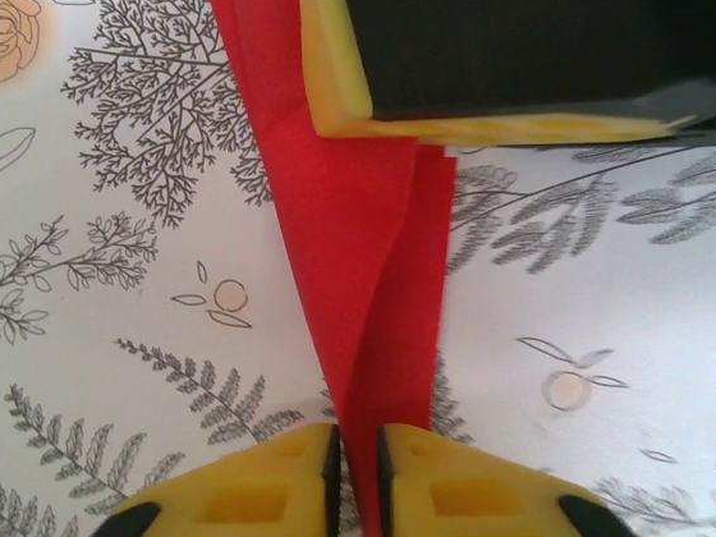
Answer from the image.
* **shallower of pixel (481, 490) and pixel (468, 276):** Pixel (481, 490)
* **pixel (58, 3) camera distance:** 4.7 inches
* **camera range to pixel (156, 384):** 4.3 inches
